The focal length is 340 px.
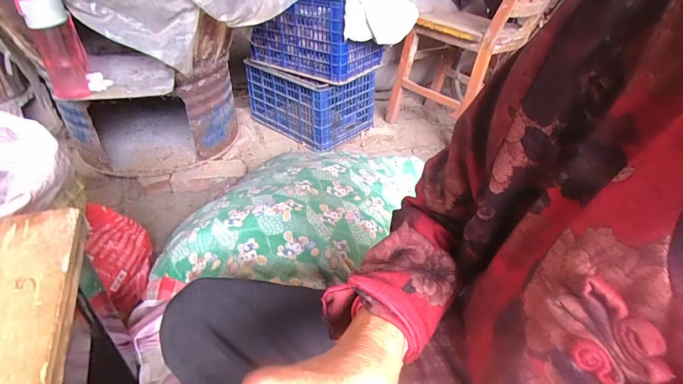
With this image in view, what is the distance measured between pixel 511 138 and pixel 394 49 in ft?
4.646

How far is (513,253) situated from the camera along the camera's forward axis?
206 mm

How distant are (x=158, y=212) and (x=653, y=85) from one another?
118.4 cm

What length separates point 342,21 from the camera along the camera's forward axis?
108.1 cm

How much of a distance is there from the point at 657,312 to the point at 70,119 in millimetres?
1342

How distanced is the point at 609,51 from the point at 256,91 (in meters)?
1.475

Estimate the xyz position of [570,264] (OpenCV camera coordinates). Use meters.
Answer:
(0.103, 0.032, 0.151)

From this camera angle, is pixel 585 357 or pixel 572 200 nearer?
pixel 585 357

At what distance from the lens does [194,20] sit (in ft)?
2.814

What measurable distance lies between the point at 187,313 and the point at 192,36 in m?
0.741

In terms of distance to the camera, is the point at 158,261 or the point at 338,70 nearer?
the point at 158,261

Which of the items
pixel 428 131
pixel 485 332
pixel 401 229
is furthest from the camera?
pixel 428 131

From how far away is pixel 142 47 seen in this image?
808mm

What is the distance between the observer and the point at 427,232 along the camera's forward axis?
0.289 metres

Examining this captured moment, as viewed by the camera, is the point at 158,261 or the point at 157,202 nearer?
the point at 158,261

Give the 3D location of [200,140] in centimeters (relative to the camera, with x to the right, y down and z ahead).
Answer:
(-48.3, -17.7, 115.8)

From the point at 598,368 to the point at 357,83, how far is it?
4.288 feet

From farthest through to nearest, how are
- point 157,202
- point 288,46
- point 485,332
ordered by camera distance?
1. point 288,46
2. point 157,202
3. point 485,332

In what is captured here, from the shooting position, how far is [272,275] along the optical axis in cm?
58.8

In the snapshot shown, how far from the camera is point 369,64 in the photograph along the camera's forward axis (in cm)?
132.4

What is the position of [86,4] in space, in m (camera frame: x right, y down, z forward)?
(-0.567, -0.418, 0.752)

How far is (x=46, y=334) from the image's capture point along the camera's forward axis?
10.65 inches

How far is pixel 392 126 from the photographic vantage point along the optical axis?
1577 mm
